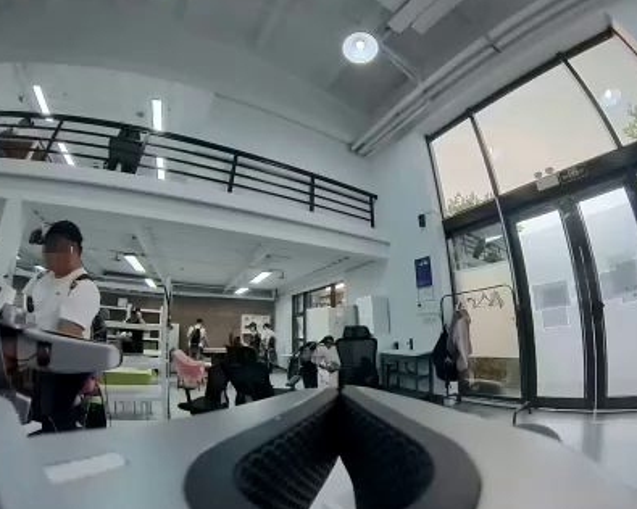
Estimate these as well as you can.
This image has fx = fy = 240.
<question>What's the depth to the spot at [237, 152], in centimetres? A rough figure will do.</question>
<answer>Approximately 326 cm.</answer>
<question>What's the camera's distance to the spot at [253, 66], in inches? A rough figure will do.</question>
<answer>I'd say 145 in.</answer>
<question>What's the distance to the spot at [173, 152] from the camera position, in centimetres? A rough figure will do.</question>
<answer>297 cm from the camera.</answer>
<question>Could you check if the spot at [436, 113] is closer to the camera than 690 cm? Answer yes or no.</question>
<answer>Yes</answer>
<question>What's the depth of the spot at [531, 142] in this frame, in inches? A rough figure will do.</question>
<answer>It's about 88 in away.</answer>
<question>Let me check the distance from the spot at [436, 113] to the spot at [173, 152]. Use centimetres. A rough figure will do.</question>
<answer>Looks like 388 cm.</answer>
